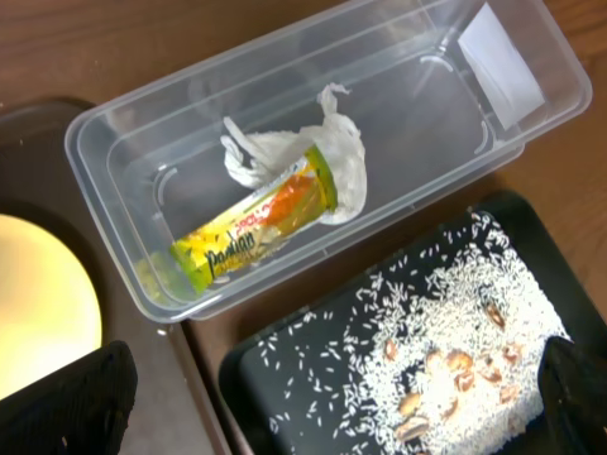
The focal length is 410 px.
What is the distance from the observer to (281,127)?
35.1cm

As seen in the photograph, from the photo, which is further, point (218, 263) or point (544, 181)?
point (544, 181)

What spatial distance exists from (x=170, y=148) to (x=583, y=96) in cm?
30.1

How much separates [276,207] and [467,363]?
19.9 centimetres

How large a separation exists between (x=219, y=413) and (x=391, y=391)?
5.27 inches

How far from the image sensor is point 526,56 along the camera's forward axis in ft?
0.968

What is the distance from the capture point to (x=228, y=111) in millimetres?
322

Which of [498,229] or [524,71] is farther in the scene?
[498,229]

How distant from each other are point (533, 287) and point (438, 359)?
0.104m

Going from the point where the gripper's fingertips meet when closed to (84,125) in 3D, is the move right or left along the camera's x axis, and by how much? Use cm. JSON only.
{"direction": "left", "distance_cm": 13.0}

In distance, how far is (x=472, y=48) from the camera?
0.342 m

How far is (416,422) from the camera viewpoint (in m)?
0.317

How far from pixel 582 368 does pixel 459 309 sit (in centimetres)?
27.1

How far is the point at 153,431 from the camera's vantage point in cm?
31.1

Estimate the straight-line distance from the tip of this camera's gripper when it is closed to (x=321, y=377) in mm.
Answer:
241

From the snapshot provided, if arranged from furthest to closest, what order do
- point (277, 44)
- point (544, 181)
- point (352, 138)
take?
point (544, 181) > point (352, 138) > point (277, 44)

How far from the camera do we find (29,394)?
0.233 ft

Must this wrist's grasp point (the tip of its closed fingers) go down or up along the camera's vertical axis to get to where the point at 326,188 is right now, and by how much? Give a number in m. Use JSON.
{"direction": "up", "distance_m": 0.062}

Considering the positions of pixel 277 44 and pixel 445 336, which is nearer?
pixel 277 44

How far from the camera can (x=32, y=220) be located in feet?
1.098

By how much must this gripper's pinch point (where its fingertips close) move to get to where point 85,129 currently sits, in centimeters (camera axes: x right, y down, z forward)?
(-13.0, -9.0, 14.6)

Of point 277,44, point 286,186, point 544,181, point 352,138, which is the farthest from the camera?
point 544,181

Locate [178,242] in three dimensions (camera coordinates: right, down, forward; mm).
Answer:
(-92, 11, 312)

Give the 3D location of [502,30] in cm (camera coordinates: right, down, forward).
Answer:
(15.4, -15.2, 30.5)

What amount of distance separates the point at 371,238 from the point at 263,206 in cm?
9.9

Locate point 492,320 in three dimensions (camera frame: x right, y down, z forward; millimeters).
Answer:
(158, 77, 332)

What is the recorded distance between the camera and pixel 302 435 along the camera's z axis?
1.032 ft
